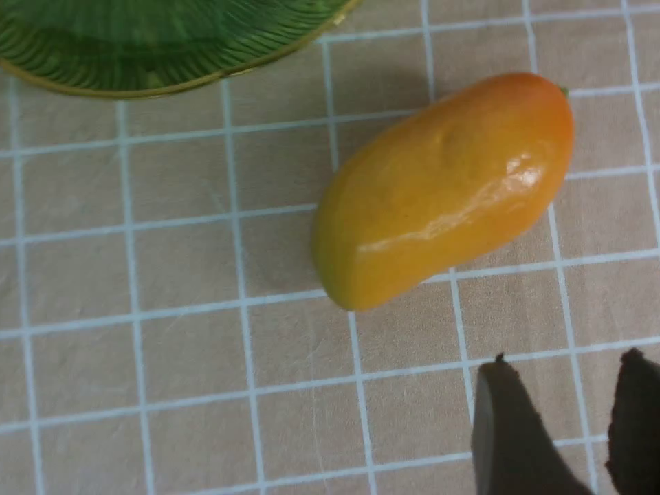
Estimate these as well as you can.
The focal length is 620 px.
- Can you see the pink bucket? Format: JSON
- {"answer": false}
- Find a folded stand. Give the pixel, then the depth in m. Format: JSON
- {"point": null, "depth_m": null}
